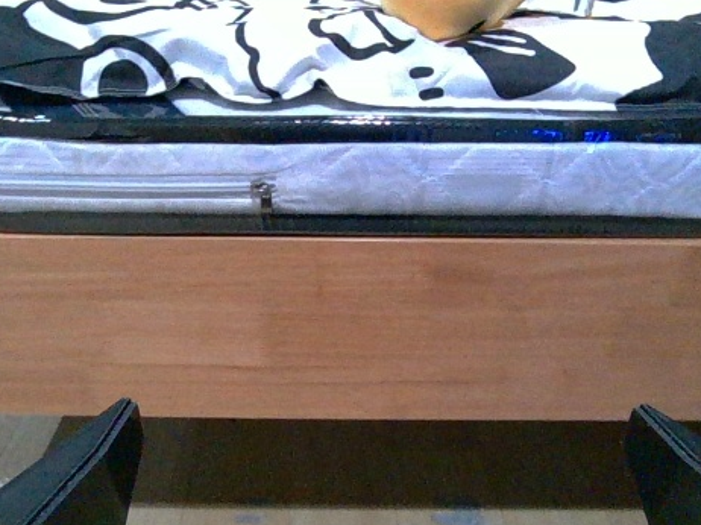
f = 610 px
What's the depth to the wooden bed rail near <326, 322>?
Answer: The wooden bed rail near <326, 322> sits about 422 mm away.
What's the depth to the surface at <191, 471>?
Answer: The surface at <191, 471> sits about 771 mm away.
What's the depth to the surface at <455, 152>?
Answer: The surface at <455, 152> sits about 370 mm away.
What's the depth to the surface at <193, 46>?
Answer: The surface at <193, 46> sits about 373 mm away.
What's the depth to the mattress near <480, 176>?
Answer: The mattress near <480, 176> sits about 377 mm away.
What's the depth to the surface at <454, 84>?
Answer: The surface at <454, 84> sits about 378 mm away.
